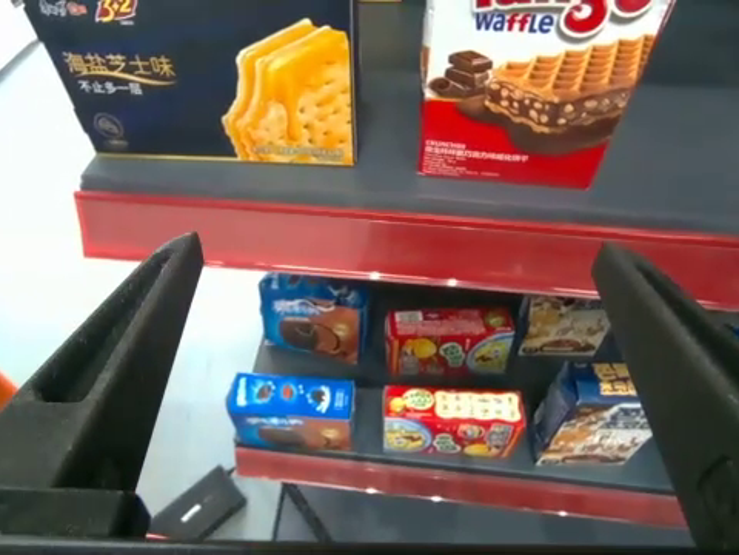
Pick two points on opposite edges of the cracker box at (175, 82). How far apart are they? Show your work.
Real size ≈ 16.0 cm
Edges: (63, 82), (354, 82)
Size in pixels = 354 − 63 = 291 px
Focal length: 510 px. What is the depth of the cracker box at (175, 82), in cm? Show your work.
Depth = focal length × real size / size in pixels = 510 × 16.0 / 291 = 28.0 cm
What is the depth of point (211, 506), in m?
1.001
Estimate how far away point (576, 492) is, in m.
0.570
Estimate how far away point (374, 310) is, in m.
0.675
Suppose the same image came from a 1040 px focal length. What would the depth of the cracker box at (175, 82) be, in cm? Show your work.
Depth = focal length × real size / size in pixels = 1040 × 16.0 / 291 = 57.2 cm
